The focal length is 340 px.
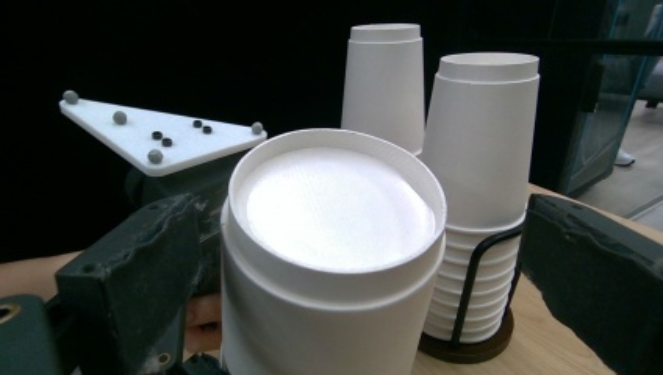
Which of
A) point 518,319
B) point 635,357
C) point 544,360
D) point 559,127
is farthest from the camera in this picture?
point 559,127

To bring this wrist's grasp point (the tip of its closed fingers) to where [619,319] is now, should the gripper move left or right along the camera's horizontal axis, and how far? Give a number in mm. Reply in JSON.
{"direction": "right", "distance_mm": 47}

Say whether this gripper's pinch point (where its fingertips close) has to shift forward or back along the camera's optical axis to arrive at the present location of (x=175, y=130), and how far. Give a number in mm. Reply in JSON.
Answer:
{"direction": "forward", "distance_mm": 61}

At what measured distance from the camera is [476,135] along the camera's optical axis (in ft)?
0.695

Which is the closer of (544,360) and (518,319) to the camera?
(544,360)

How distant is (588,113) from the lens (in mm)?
1402

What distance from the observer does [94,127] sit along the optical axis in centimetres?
16.5

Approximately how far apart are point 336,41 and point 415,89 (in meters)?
0.967

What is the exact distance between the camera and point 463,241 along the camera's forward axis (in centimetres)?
23.8

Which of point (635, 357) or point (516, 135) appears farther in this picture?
point (516, 135)

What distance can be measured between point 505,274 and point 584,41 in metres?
1.140

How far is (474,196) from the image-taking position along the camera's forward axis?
8.84 inches

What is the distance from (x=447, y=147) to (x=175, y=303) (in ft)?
0.629

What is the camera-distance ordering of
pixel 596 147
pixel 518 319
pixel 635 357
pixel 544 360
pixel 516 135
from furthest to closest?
pixel 596 147 > pixel 518 319 > pixel 544 360 > pixel 516 135 > pixel 635 357

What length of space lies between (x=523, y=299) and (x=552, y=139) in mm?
1323

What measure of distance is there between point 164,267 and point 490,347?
0.957 ft

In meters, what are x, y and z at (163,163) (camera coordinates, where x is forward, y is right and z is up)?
(0.154, -0.076, 0.011)

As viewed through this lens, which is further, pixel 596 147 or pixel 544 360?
pixel 596 147

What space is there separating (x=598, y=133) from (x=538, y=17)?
0.767m

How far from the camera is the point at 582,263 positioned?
7.1cm

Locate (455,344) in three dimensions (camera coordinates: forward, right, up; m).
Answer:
(0.278, 0.103, -0.130)

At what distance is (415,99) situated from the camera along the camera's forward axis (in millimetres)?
297

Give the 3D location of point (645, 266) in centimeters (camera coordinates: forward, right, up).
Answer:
(6.0, 5.6, -1.4)

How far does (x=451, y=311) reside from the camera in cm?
26.8

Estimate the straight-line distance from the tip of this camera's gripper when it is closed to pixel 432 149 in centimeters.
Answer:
14.0

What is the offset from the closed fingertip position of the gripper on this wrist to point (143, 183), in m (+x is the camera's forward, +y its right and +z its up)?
(0.052, -0.100, 0.008)

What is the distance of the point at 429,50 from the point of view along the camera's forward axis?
1.420m
